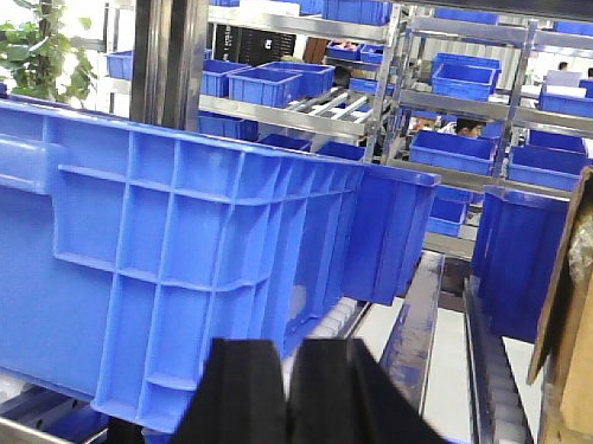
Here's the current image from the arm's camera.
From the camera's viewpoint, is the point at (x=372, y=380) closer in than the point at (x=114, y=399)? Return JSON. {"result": true}
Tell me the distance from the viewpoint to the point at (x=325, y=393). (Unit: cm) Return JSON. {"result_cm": 9.8}
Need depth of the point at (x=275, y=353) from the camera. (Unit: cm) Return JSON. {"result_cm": 11.1}
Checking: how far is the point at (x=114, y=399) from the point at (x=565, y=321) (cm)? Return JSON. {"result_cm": 28.4}
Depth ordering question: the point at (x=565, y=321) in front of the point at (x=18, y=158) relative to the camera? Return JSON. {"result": false}
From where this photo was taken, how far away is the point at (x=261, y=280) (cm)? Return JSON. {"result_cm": 34.9}
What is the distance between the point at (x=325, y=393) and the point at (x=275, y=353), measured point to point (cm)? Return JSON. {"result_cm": 1.6}
